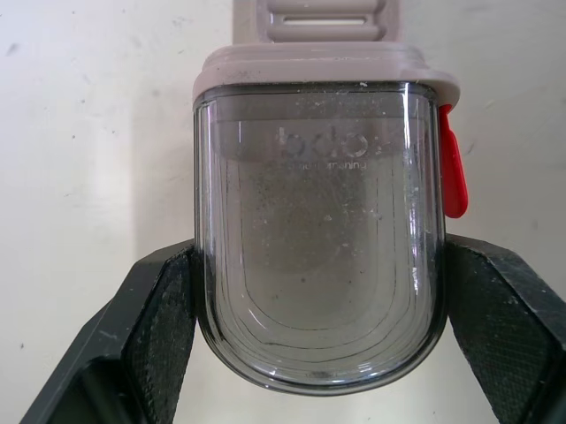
Input: Check whether the distance from the camera to the red clasp at (x=452, y=162) is below 9in.
(A) Yes (B) No
Output: A
Input: So how far away from us is pixel (x=441, y=14) in this picture?
(A) 11.1in (B) 5.3in
Output: B
Input: Is it pixel (x=141, y=234) or pixel (x=188, y=336) that's closer to the camera?
(A) pixel (x=141, y=234) (B) pixel (x=188, y=336)
Output: B
Input: Depth comparison between pixel (x=71, y=170) and pixel (x=539, y=297): which is farther?
(A) pixel (x=539, y=297) (B) pixel (x=71, y=170)
Output: B
Input: I'm trying to figure out if pixel (x=99, y=103) or pixel (x=290, y=102) is closer to the camera. Which?
(A) pixel (x=290, y=102) (B) pixel (x=99, y=103)
Output: A
Input: how far away is pixel (x=141, y=234) from the red clasp at (x=452, y=162)
(A) 4.4in (B) 7.2in (C) 2.7in
Output: A
